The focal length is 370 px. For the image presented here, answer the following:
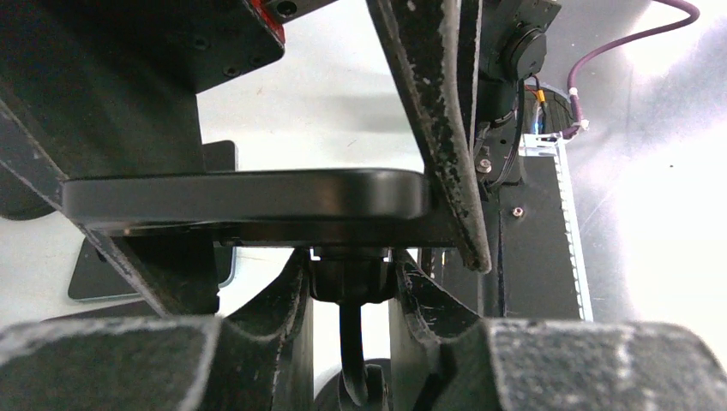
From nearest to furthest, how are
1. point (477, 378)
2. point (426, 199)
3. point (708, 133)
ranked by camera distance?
1. point (477, 378)
2. point (426, 199)
3. point (708, 133)

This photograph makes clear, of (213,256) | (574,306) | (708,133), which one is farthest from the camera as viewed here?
(708,133)

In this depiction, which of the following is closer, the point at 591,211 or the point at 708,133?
the point at 591,211

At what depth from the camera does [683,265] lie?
307mm

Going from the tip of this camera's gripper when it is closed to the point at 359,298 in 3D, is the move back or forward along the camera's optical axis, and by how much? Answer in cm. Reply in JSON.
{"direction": "back", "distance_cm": 4.4}

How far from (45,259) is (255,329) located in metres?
0.403

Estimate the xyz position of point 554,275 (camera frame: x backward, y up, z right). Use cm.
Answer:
(-30.8, -5.8, 15.8)

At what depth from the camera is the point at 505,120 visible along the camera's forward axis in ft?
1.223

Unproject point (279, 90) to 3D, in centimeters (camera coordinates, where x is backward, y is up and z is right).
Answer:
(-45.4, 14.3, -10.8)

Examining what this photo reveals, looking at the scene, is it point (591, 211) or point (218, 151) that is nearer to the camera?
point (591, 211)

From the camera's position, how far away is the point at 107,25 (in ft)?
0.315

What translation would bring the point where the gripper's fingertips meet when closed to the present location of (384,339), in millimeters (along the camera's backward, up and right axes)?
(-144, -89, 17)

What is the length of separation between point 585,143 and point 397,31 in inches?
15.42

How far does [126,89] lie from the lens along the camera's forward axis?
10.1cm

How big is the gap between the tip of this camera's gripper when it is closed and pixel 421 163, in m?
0.250

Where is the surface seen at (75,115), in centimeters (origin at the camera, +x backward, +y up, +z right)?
(-8.5, 2.1, -6.8)

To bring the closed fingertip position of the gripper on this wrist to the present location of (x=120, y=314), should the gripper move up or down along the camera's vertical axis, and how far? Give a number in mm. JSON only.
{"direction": "down", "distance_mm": 74}

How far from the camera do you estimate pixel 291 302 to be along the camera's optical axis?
0.086m

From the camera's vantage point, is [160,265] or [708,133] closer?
[160,265]

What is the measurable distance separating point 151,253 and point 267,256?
9.84 inches

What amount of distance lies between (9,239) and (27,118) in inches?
16.23

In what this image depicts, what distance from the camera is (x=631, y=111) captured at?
1.300 feet

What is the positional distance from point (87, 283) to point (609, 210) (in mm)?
478

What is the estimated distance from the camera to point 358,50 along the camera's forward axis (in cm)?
48.5

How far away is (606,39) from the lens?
0.458m

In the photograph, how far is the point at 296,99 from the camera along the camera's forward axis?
0.443 m

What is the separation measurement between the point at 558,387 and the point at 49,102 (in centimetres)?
10.5
